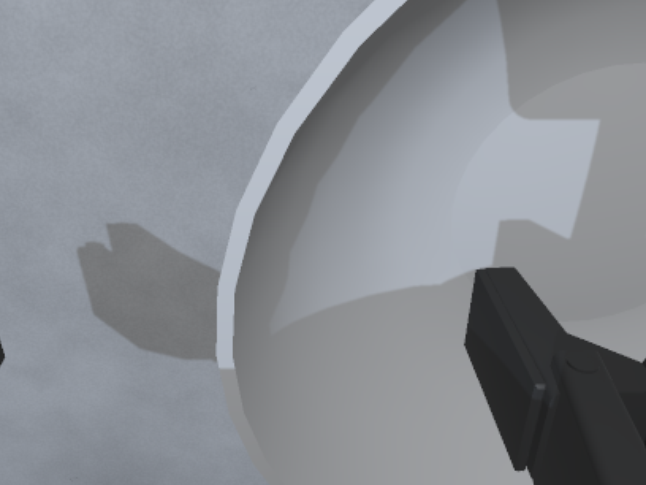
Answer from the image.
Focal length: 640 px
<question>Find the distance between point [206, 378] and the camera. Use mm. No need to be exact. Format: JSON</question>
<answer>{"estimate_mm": 200}</answer>
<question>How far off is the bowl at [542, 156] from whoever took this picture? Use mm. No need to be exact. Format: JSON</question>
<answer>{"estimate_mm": 157}</answer>
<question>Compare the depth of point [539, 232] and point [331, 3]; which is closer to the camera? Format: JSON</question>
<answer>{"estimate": "point [331, 3]"}</answer>
